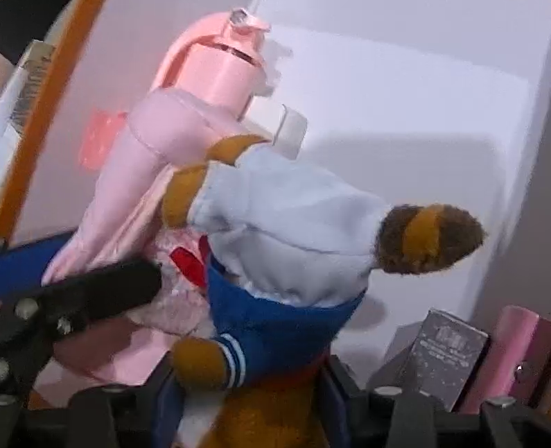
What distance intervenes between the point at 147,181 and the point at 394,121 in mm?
144

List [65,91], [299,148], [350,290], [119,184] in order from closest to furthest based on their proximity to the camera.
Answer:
[350,290] < [119,184] < [65,91] < [299,148]

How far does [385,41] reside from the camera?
27.0 centimetres

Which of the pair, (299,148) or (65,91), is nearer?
(65,91)

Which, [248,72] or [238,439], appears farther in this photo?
[248,72]

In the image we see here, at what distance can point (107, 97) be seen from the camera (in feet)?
0.781

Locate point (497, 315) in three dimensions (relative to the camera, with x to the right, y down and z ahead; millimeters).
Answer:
(102, 41, 226)

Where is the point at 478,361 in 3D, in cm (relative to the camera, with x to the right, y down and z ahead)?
(7.3, 4.8, 17.4)

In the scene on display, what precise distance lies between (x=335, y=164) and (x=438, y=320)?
0.364 ft

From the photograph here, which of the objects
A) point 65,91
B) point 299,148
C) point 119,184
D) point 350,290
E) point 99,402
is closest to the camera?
point 99,402

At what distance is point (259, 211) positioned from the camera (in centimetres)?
10.9

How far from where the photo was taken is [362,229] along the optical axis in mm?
106

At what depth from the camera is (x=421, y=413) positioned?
3.40 inches

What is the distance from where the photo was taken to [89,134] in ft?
0.775

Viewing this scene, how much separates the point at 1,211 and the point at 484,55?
24.1 centimetres

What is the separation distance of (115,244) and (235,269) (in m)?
0.072

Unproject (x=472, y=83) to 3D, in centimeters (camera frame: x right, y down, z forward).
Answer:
(9.8, -7.1, 24.6)

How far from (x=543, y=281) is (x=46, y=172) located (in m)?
0.231

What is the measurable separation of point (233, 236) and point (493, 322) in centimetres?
16.5

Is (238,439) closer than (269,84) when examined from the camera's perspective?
Yes

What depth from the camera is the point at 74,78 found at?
0.219 m

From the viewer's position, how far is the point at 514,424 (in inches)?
3.17

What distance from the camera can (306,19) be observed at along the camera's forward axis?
0.959ft
